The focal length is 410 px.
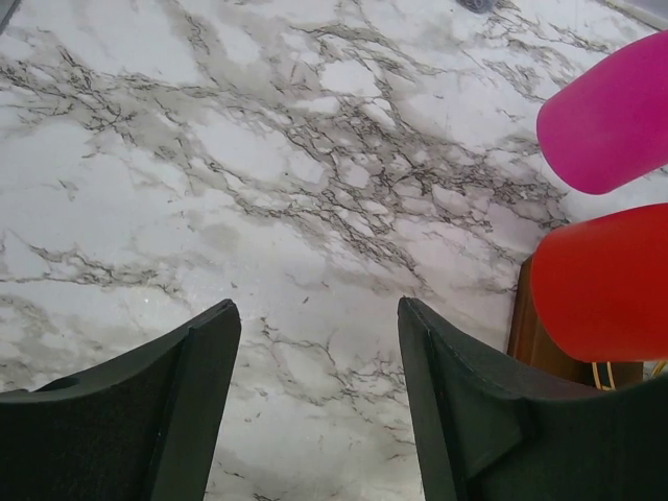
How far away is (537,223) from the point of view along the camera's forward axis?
39.5cm

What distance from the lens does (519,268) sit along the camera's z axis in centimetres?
37.6

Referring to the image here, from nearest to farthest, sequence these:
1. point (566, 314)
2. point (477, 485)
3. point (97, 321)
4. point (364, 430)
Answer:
point (477, 485), point (566, 314), point (97, 321), point (364, 430)

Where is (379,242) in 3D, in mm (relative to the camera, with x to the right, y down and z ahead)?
(35, -11, 345)

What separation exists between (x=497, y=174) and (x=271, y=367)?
0.277 metres

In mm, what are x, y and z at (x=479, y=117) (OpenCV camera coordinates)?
(142, -139, 408)

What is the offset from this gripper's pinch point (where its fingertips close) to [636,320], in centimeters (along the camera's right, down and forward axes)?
(14.9, 1.2, 4.2)

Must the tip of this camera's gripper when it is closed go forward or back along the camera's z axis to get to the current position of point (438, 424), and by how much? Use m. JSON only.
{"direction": "back", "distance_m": 0.053}

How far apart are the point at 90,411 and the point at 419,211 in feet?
1.077

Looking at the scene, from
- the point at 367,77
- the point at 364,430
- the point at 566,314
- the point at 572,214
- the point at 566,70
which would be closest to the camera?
the point at 566,314

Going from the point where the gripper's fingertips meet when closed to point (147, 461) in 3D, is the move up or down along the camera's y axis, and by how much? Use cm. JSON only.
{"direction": "down", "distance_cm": 2.1}

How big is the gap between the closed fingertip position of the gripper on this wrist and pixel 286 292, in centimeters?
16.8

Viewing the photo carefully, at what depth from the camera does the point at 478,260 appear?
367mm

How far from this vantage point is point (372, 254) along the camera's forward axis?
0.341m

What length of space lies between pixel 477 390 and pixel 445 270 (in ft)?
0.959

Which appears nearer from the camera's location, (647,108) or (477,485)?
(477,485)

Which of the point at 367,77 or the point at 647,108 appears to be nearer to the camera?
the point at 647,108

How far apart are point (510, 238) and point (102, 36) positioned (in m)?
0.390

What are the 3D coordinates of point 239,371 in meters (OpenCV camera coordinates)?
(-0.070, 0.082, 0.292)

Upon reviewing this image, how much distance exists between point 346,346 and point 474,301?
123 mm

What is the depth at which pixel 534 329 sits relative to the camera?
1.157 feet

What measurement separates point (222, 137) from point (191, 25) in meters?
0.108

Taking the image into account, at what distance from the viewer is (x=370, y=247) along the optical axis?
34.2 cm

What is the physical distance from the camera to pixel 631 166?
10.40 inches

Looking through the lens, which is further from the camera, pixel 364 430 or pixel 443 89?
pixel 443 89

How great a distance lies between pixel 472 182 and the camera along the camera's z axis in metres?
0.386

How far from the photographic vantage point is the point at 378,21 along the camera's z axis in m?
0.404
